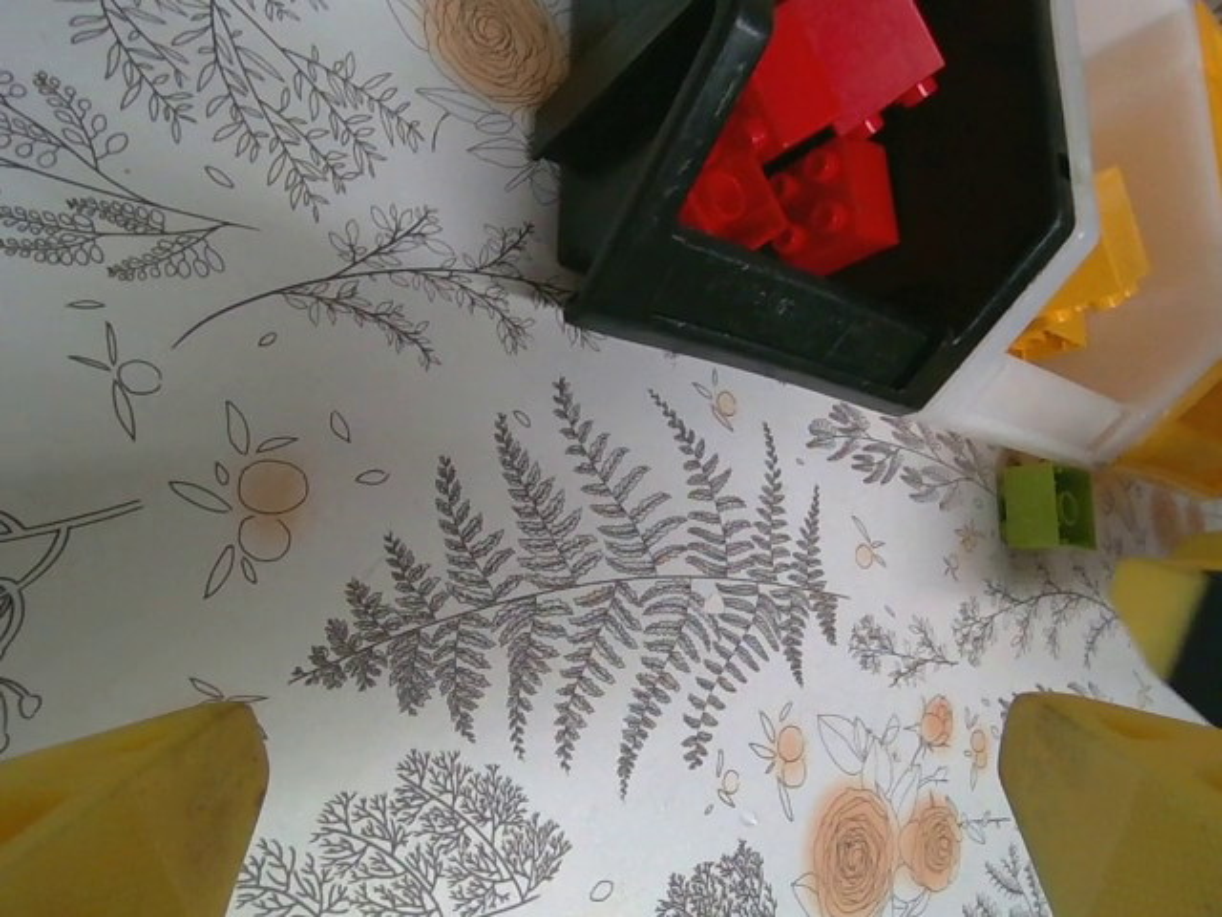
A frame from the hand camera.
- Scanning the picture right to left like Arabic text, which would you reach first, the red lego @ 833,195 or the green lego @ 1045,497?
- the green lego
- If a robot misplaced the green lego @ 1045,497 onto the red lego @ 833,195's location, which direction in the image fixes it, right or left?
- right
